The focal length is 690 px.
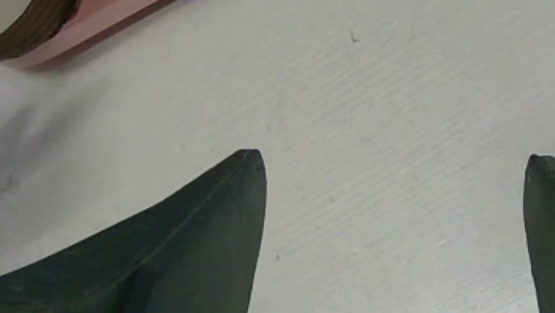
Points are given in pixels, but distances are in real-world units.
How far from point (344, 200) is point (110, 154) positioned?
167 millimetres

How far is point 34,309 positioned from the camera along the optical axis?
74 millimetres

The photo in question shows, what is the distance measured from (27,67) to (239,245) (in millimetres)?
423

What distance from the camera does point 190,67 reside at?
421mm

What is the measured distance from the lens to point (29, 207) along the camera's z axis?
46.6 cm

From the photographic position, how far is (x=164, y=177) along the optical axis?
0.406 m

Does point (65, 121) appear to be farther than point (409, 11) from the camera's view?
Yes

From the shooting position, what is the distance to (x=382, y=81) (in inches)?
13.35

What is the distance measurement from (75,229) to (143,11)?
141 mm

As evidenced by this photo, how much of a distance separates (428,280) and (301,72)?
13.4 centimetres

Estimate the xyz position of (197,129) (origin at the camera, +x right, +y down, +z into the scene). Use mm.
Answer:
(-42, -16, 402)

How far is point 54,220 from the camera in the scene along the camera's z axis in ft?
1.468

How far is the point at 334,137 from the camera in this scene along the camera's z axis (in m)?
0.346

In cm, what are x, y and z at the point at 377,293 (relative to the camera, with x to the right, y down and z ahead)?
(4.5, 6.0, 31.0)

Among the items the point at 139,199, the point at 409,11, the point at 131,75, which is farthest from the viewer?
the point at 131,75

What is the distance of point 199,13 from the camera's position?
1.411 ft

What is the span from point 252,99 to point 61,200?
0.143m

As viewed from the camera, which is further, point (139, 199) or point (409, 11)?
point (139, 199)

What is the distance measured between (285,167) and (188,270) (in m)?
0.258

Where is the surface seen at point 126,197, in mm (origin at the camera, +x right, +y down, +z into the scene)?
(-83, 22, 419)

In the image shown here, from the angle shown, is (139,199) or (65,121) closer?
(139,199)

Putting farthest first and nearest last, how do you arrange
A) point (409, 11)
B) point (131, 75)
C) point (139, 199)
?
point (131, 75) → point (139, 199) → point (409, 11)

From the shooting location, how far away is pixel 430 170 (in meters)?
0.310
